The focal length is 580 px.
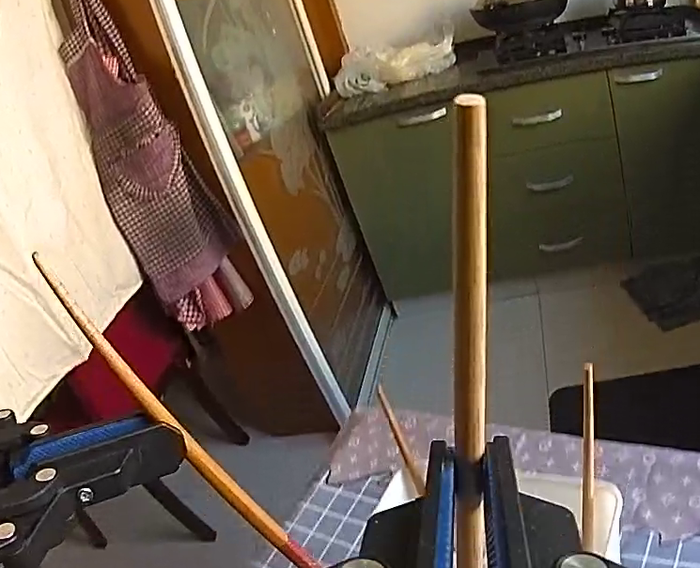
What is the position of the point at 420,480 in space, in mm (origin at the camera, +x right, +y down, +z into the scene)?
(42, 124, 351)

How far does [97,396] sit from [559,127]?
144.0cm

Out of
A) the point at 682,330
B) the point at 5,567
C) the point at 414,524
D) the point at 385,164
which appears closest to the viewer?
the point at 414,524

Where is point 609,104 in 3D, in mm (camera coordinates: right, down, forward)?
(726, -533, 1496)

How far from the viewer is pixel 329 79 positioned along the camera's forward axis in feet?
6.282

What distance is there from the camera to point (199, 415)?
2.027 meters

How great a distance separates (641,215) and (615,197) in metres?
0.110

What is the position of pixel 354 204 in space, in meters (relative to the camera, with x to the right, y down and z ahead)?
(0.012, -0.258, 1.875)

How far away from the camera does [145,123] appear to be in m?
1.193

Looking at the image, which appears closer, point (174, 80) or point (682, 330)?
point (174, 80)

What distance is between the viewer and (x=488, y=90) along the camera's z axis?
156.6 cm

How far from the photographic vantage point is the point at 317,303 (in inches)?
62.36

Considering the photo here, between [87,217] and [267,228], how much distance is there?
43.9 centimetres

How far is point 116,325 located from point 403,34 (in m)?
1.430

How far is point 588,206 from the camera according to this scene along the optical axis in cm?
169.2

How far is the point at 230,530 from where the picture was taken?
151.9 centimetres

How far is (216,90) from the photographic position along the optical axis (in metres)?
1.288

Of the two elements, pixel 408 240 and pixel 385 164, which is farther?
pixel 408 240

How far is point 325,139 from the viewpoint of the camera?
183.9cm

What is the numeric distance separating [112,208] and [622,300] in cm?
152.8

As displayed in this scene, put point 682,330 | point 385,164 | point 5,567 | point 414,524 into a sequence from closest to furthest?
point 414,524 → point 5,567 → point 682,330 → point 385,164

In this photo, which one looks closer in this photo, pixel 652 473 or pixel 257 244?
pixel 652 473

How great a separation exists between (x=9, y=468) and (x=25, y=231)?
1.024 m
